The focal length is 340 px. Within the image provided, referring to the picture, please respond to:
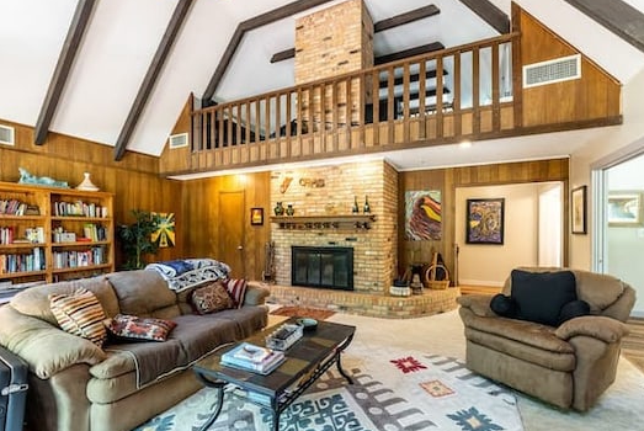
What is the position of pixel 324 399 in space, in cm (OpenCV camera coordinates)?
(1, 136, 242)

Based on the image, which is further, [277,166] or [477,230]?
[477,230]

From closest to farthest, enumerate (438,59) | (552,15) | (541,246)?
1. (552,15)
2. (438,59)
3. (541,246)

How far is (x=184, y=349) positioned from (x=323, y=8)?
5378 millimetres

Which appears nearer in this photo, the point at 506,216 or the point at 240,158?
the point at 240,158

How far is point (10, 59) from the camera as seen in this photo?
3.91m

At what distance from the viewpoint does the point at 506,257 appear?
7315 millimetres

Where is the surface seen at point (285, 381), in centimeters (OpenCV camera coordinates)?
(-20, 88, 174)

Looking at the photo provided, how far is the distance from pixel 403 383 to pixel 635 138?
3095 mm

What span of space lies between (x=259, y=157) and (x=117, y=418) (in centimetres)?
413

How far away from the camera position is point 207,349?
2521 millimetres

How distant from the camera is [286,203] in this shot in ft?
19.5

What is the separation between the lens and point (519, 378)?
103 inches

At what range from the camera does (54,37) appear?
405 centimetres

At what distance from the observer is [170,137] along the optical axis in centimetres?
642

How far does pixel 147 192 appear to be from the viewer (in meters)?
6.42

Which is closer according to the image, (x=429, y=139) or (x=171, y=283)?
(x=171, y=283)

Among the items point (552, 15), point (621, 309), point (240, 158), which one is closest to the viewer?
point (621, 309)

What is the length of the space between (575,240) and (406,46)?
4139 millimetres

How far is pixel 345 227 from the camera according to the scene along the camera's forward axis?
5.47 meters

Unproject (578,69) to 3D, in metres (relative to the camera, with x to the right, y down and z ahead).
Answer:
(2.61, -1.49, 3.76)

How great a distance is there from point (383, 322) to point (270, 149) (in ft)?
10.1

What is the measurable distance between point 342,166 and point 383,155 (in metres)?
0.80
